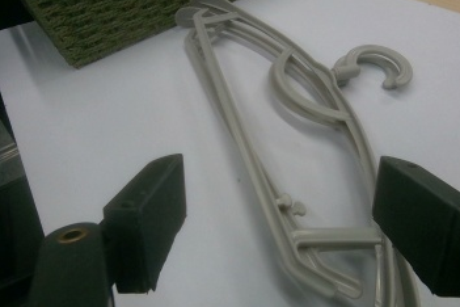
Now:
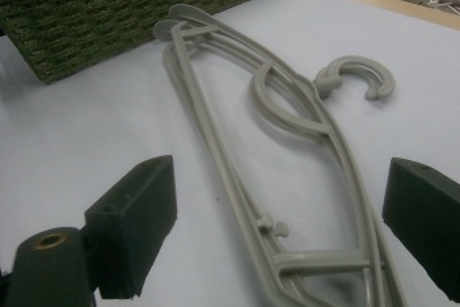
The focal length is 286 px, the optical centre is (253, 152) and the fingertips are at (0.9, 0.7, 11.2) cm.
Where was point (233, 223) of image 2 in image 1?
[255, 202]
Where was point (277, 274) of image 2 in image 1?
[295, 247]
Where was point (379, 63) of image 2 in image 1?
[397, 53]
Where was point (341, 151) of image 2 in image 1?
[357, 138]
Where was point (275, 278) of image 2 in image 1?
[294, 251]
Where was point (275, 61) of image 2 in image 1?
[294, 49]
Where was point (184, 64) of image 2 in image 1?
[206, 52]
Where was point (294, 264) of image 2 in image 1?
[310, 239]
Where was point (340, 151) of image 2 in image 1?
[356, 138]
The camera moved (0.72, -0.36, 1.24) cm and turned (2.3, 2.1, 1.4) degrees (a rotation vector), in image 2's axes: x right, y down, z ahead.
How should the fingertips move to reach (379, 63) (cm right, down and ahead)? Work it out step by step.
In image 1: (397, 53)
Lens distortion: small
Without the rotation = (397, 53) rotated by (-2.3, -2.1, -1.4) degrees = (380, 64)
Parallax in x = 380 - 379 = 1 px, too small to triangulate
Estimated depth ≈ 29.5 cm
Right of the camera = (x - centre x) × depth / focal length = (379 - 253) × 29.5 / 286 = 13.0 cm
Down from the camera = (y - centre y) × depth / focal length = (63 - 152) × 29.5 / 286 = -9.2 cm
Offset = (right, down, depth) - fingertips = (13.0, -9.2, 29.5) - (0.9, 0.7, 11.2) = (12.1, -9.9, 18.3) cm
If I closed now, would that point be between the fingertips? no
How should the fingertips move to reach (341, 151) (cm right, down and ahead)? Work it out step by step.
In image 1: (357, 138)
Lens distortion: small
Without the rotation = (357, 138) rotated by (-2.3, -2.1, -1.4) degrees = (345, 147)
Parallax in x = 345 - 341 = 4 px, too small to triangulate
Estimated depth ≈ 21.5 cm
Right of the camera = (x - centre x) × depth / focal length = (341 - 253) × 21.5 / 286 = 6.6 cm
Down from the camera = (y - centre y) × depth / focal length = (151 - 152) × 21.5 / 286 = -0.1 cm
Offset = (right, down, depth) - fingertips = (6.6, -0.1, 21.5) - (0.9, 0.7, 11.2) = (5.7, -0.8, 10.3) cm
If I closed now, would that point be between the fingertips? no
